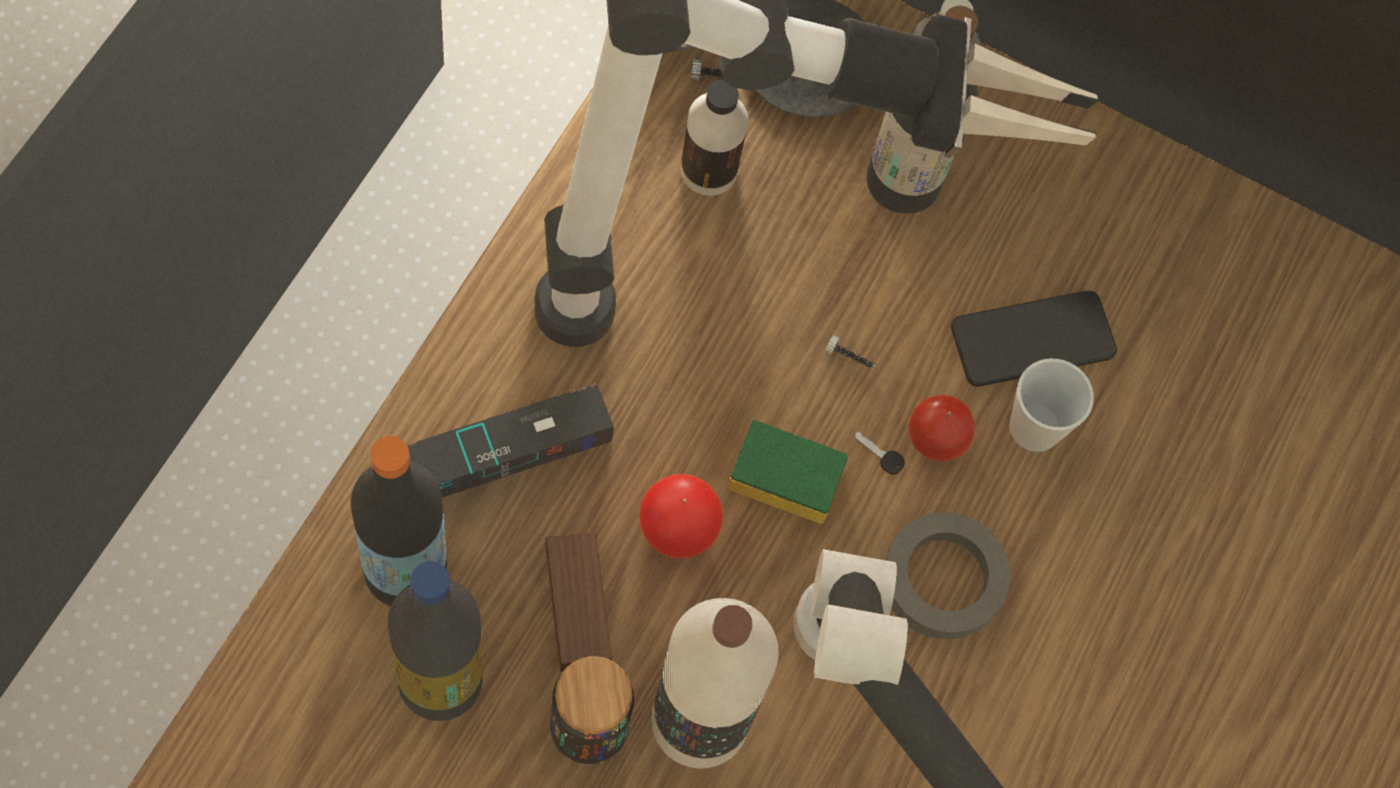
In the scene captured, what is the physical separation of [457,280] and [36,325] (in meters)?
0.768

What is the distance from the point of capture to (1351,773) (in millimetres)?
2027

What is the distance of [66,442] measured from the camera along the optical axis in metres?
2.399

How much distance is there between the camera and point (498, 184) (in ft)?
9.565

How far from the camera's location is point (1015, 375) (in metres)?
2.141

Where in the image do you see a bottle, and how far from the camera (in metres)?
[436, 644], 1.785 metres

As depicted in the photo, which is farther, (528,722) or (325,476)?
(325,476)

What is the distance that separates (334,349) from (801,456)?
3.083 ft

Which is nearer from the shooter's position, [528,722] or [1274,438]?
[528,722]

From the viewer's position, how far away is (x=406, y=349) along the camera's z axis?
9.242 ft

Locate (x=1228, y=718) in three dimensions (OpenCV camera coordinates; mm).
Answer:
(486, 298, 2037)

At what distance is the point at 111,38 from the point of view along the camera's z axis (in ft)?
6.726

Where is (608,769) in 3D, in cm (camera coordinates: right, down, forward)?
(-8.1, 33.4, 197.2)

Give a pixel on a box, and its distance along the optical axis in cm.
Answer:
(515, 440), 204.0 cm

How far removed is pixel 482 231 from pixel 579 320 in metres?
0.823

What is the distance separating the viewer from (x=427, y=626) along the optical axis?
5.803 ft

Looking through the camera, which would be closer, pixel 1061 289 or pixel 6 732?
pixel 1061 289

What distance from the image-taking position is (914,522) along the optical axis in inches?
81.03

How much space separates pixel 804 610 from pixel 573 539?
22.0 centimetres
